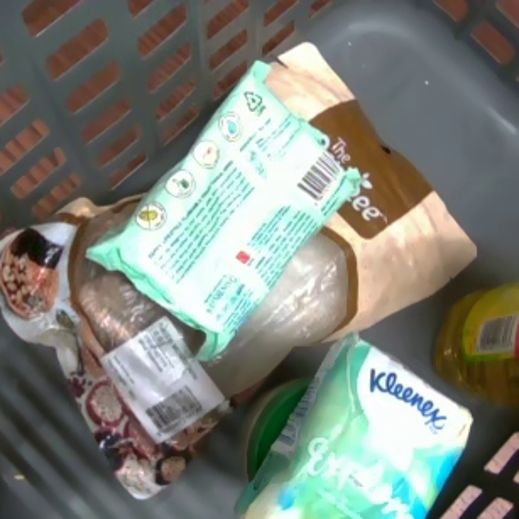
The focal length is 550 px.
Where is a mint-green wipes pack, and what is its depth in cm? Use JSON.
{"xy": [225, 202], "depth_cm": 24.5}
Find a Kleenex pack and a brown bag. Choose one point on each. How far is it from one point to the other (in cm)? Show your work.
Kleenex pack: at (366, 465), depth: about 17.6 cm
Brown bag: at (386, 229), depth: about 28.5 cm
Offset across the image: about 9.8 cm
Depth offset = 28.5 - 17.6 = 10.9 cm
Total distance = sqrt(offset across the image^2 + depth offset^2) = sqrt(9.8^2 + 10.9^2) = 14.7 cm
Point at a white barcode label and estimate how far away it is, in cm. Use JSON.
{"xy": [156, 376], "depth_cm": 25.3}
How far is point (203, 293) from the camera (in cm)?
23.5
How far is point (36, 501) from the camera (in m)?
0.273
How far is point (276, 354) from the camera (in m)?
0.271
